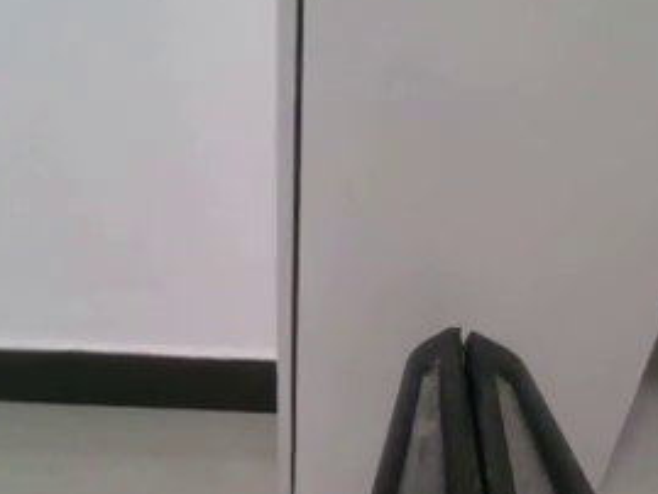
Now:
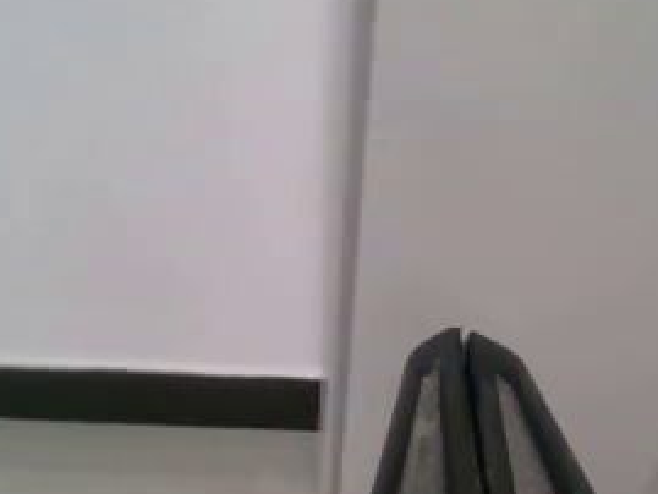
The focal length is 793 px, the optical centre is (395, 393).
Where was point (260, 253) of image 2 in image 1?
[226, 234]
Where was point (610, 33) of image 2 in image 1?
[549, 9]
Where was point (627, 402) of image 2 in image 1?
[581, 382]
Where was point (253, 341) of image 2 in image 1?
[221, 323]
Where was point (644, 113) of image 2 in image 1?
[587, 91]
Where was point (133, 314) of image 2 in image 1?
[100, 296]
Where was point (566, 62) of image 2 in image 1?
[505, 39]
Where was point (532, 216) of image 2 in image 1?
[477, 195]
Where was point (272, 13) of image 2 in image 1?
out of view
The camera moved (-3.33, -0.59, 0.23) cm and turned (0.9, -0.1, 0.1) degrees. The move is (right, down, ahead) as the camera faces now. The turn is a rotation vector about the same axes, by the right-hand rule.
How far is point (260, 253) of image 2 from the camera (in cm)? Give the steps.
Match in image 1: (226, 234)
Lens distortion: small
Corrected for the turn = (226, 234) rotated by (-0.9, 0.1, -0.1) degrees = (228, 247)
Shift in x = 228 - 260 = -32 px
Pixels from centre = 228 - 395 = -167 px
Depth = (focal length * move right - pixels from centre * move ahead) / shift = (793 * (-3.33) - (-167) * 0.23) / (-32) = (-2640.69 - (-38.41)) / (-32) = -2602.28 / (-32) = 81.3 cm
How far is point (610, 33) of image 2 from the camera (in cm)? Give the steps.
Match in image 1: (549, 9)
Lens distortion: small
Corrected for the turn = (549, 9) rotated by (-0.9, 0.1, -0.1) degrees = (549, 24)
Shift in x = 549 - 610 = -61 px
Pixels from centre = 549 - 395 = 154 px
Depth = (focal length * move right - pixels from centre * move ahead) / shift = (793 * (-3.33) - 154 * 0.23) / (-61) = (-2640.69 - 35.42) / (-61) = -2676.11 / (-61) = 43.9 cm
